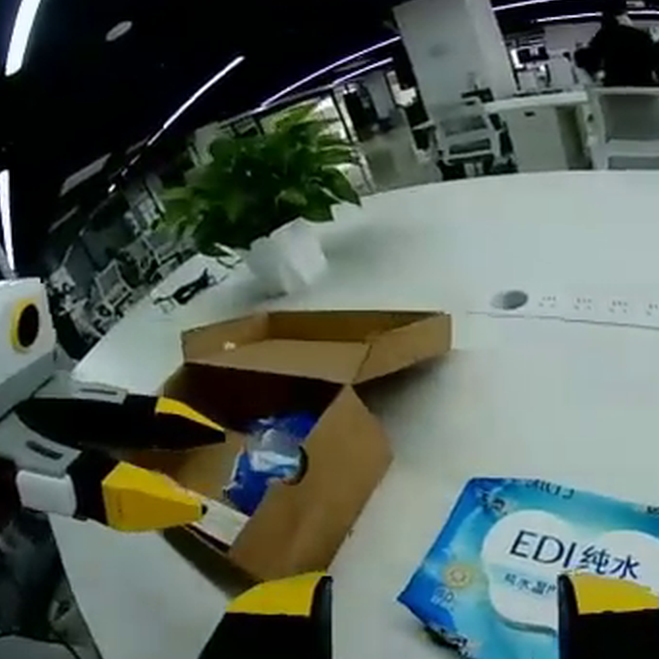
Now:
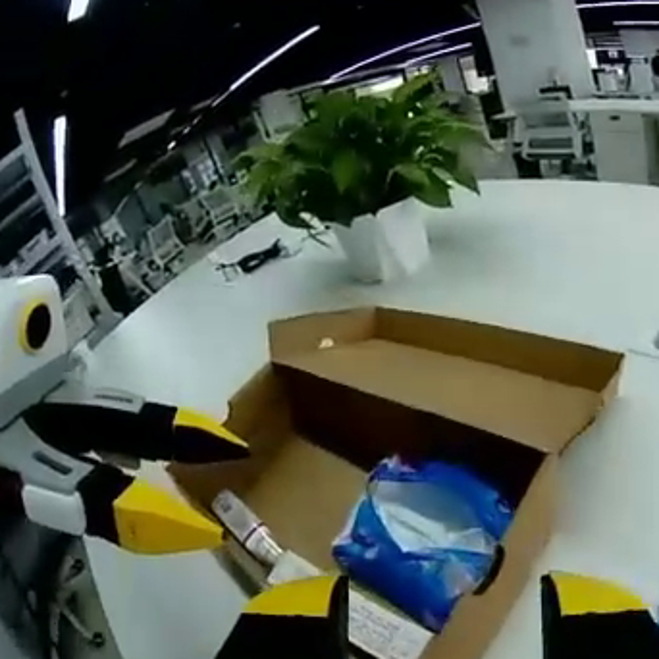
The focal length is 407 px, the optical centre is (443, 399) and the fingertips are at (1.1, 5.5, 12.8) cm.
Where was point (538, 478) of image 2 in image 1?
[337, 404]
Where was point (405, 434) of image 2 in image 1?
[279, 400]
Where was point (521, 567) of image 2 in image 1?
[355, 484]
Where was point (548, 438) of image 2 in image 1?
[353, 377]
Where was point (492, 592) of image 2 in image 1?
[303, 485]
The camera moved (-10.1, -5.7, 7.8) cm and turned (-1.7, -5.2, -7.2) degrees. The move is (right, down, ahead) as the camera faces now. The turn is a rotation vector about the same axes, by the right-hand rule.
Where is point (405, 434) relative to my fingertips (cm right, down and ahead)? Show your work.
Same point in image 1: (279, 400)
Lens distortion: too large to triangulate
Estimated depth ≈ 30.5 cm
Right of the camera = (x - centre x) · depth / focal length = (405 - 443) · 30.5 / 407 = -2.8 cm
Down from the camera = (y - centre y) · depth / focal length = (434 - 399) · 30.5 / 407 = 2.6 cm
Offset = (right, down, depth) - fingertips = (-2.8, 2.6, 30.5) - (1.1, 5.5, 12.8) = (-3.9, -2.9, 17.7) cm
Between the fingers? no
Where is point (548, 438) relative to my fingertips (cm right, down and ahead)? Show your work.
Same point in image 1: (353, 377)
Lens distortion: small
Corrected for the turn = (353, 377) rotated by (1.7, 5.2, 7.2) degrees = (395, 357)
Shift in x = 395 - 548 = -153 px
Pixels from centre = 395 - 443 = -48 px
Depth = (focal length · move right - pixels from centre · move ahead) / shift = (407 · (-10.1) - (-48) · 7.8) / (-153) = (-4110.7 - (-374.4)) / (-153) = -3736.3 / (-153) = 24.4 cm
Right of the camera = (x - centre x) · depth / focal length = (548 - 443) · 24.4 / 407 = 6.3 cm
Down from the camera = (y - centre y) · depth / focal length = (438 - 399) · 24.4 / 407 = 2.3 cm
Offset = (right, down, depth) - fingertips = (6.3, 2.3, 24.4) - (1.1, 5.5, 12.8) = (5.2, -3.2, 11.6) cm
Between the fingers? no
